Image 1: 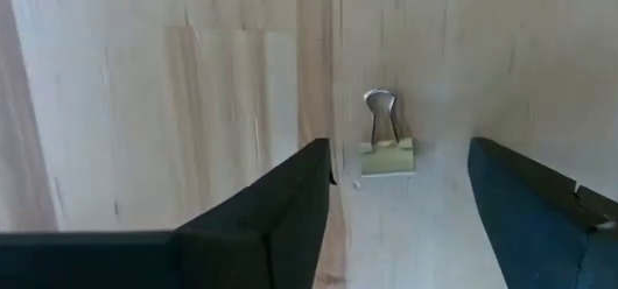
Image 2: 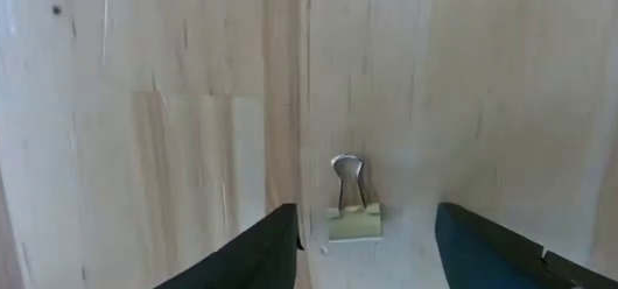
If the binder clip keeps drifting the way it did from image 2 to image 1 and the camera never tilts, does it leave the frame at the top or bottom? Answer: Top.
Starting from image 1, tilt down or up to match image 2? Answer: Up.
